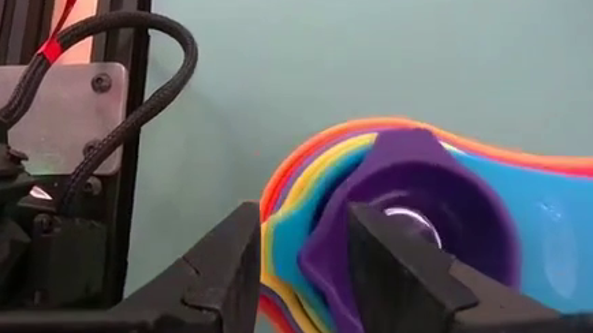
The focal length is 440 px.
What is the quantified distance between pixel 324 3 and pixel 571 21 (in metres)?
0.118

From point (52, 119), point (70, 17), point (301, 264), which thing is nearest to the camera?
point (301, 264)

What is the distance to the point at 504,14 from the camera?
217 millimetres

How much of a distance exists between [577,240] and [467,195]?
3.3 centimetres

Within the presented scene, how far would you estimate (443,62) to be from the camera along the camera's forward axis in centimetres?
21.4

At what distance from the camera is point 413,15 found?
0.218m

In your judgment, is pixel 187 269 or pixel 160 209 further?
pixel 160 209

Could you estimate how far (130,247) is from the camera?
0.200 metres

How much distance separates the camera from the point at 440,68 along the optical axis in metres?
0.214

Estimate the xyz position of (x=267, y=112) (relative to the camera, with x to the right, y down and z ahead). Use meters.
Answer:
(-0.014, -0.026, 0.211)

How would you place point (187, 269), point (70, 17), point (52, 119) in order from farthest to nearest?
point (70, 17)
point (52, 119)
point (187, 269)

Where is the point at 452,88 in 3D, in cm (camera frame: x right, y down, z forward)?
(7.3, -3.7, 21.2)

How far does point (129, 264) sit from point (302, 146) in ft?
0.339

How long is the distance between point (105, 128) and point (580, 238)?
18.3 cm

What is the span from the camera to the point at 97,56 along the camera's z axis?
202mm

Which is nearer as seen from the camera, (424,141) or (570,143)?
(424,141)

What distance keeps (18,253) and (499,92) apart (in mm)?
206

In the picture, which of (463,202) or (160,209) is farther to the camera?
(160,209)

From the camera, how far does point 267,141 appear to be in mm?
209

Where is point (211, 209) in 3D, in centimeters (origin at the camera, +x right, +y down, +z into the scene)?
(-4.0, 2.0, 20.4)

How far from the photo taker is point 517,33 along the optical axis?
0.216 metres

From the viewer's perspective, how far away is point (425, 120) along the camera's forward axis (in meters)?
0.210

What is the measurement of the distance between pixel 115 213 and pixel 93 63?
2.79 inches
